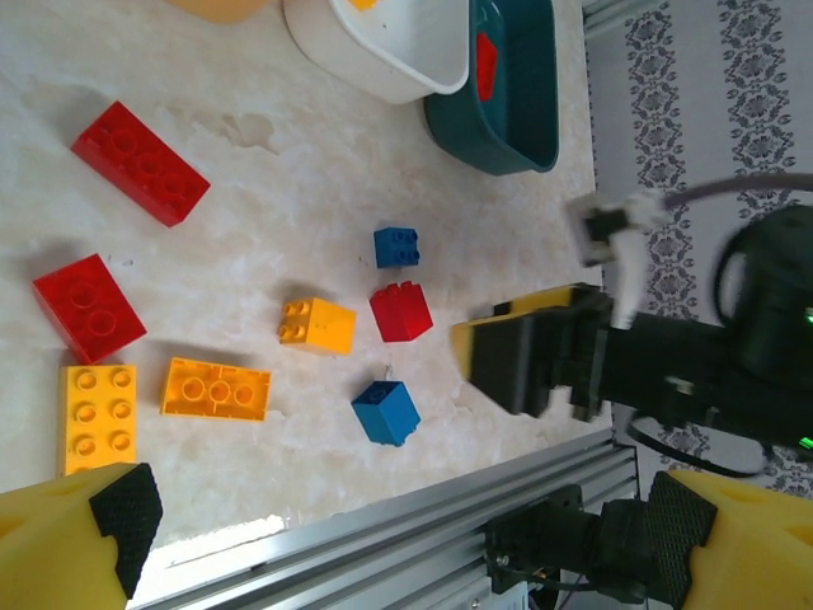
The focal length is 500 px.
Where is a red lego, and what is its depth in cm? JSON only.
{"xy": [120, 146], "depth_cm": 26.4}
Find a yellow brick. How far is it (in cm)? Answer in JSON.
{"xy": [97, 418], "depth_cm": 24.6}
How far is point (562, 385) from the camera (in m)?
0.278
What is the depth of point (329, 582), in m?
0.360
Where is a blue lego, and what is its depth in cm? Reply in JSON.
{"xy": [385, 409], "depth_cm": 37.3}
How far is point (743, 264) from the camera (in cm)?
21.2
